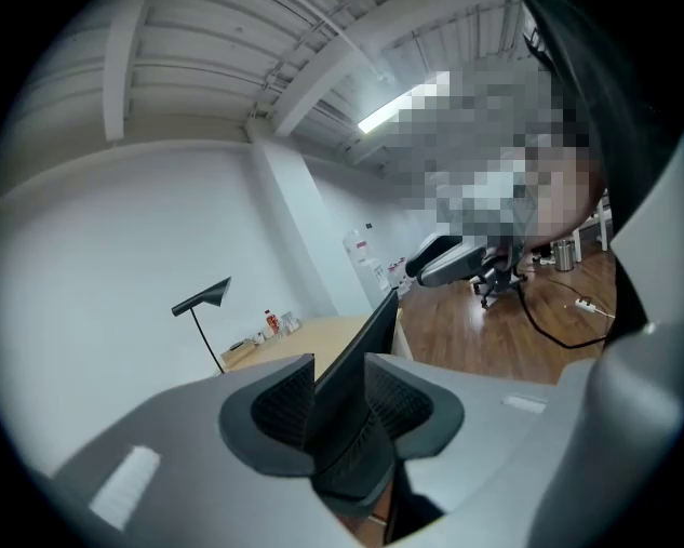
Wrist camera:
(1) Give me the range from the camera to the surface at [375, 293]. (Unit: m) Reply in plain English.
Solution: Close to 2.23 metres.
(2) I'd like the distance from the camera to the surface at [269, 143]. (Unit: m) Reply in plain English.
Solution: I'd say 1.43 metres.
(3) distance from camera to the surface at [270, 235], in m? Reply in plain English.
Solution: Close to 1.51 metres.
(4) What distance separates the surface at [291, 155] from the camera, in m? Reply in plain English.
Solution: Maybe 1.62 metres.
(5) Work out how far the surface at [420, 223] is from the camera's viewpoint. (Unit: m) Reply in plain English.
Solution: 4.22 metres or so.
